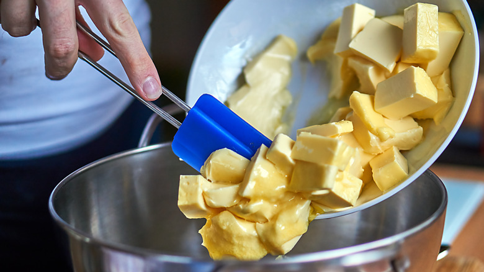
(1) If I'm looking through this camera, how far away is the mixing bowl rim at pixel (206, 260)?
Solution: 34.2 cm
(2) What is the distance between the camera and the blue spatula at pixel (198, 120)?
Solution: 44.4 cm
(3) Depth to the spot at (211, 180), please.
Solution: 43.1 cm
